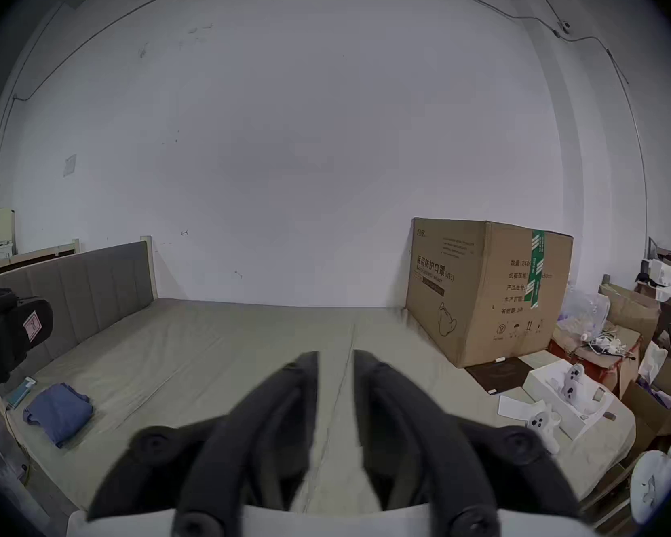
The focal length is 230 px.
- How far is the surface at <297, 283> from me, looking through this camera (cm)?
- around 119.1 centimetres
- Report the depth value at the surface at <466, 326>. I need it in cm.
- around 66.4 centimetres
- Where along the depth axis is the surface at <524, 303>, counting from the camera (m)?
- around 0.632 metres
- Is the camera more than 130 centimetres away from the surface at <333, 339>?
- no
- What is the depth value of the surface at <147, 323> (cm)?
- around 81.8 centimetres
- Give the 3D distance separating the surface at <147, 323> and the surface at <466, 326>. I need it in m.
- around 1.312 metres
